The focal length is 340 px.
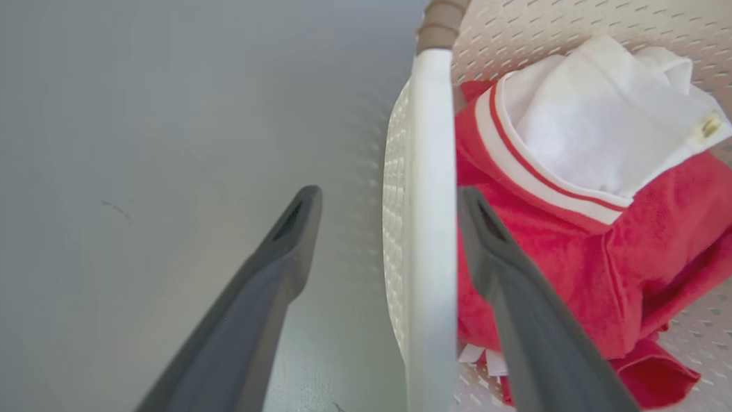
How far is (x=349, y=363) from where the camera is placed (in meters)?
0.253

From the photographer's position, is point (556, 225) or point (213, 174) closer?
point (556, 225)

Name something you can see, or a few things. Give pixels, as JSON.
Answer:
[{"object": "handle bar", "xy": [431, 148]}]

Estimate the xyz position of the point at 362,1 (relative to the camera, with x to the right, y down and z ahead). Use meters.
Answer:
(-0.002, -0.145, 0.229)

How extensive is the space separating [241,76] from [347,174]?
3.77 inches

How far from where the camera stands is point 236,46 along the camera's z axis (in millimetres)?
217

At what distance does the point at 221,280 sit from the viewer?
22.9 centimetres

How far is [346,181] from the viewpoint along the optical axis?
9.35 inches

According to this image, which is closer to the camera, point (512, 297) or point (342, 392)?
point (512, 297)

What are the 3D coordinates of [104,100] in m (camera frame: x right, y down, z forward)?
(-0.161, -0.065, 0.205)

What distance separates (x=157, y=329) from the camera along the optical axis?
0.224m

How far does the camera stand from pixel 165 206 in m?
0.218

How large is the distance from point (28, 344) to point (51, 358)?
1.6cm

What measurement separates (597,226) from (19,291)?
316mm

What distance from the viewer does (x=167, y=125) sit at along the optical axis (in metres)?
0.213

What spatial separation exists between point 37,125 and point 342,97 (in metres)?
0.186

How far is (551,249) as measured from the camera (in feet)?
0.504
